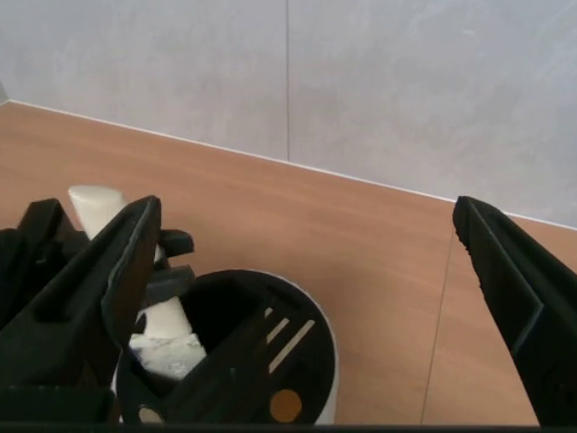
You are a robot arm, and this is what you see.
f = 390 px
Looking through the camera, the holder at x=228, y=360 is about 0.27m away.
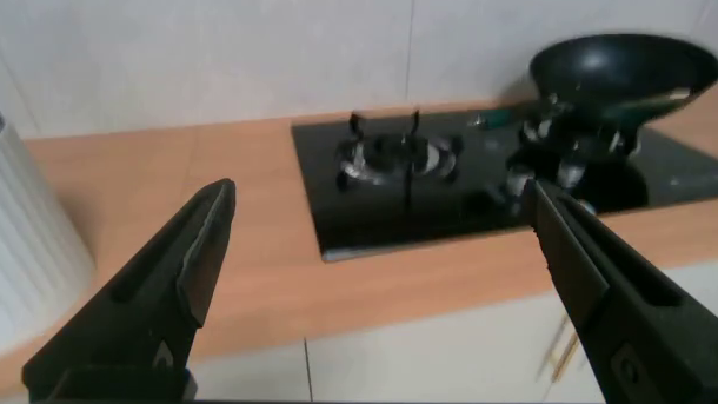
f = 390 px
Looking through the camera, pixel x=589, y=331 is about 0.09m away.
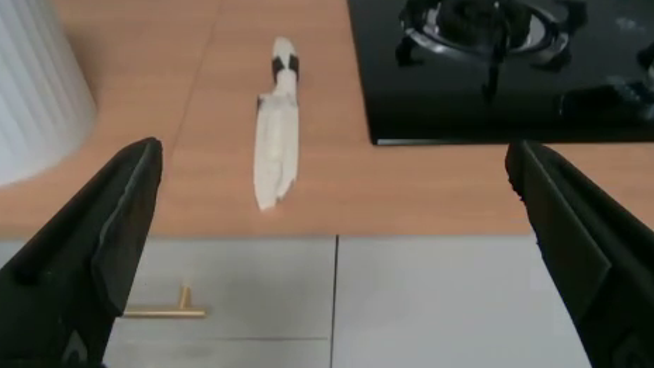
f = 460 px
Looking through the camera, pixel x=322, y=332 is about 0.57m away.
